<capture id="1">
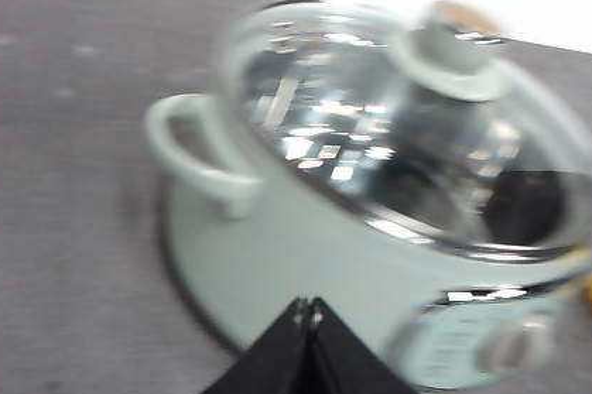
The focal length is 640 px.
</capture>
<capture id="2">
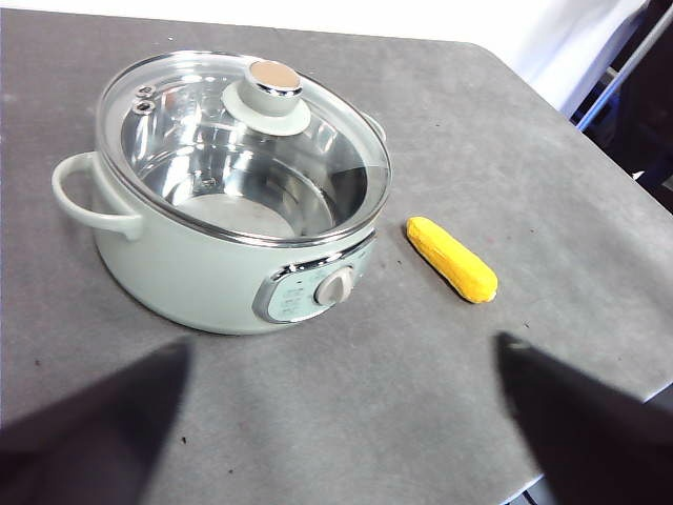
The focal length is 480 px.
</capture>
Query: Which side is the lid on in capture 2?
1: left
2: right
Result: 1
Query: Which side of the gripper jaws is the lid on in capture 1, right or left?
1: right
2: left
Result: 1
